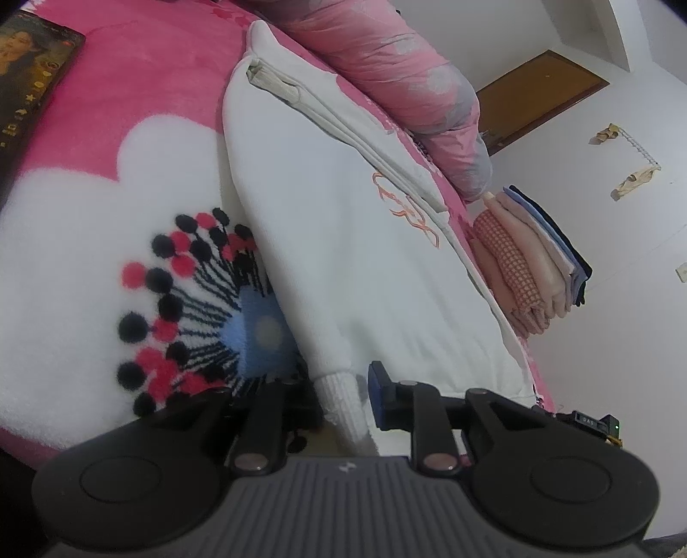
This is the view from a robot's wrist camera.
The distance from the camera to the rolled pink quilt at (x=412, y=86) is 68.3 cm.
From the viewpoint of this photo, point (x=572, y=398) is 115.2 cm away.
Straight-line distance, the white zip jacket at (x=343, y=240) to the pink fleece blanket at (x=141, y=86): 16.6 cm.
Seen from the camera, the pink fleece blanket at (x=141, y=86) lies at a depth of 12.9 cm.
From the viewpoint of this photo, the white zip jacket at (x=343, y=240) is 20.6 cm away.
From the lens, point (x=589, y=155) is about 144.6 cm away.
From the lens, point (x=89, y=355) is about 7.8 cm away.
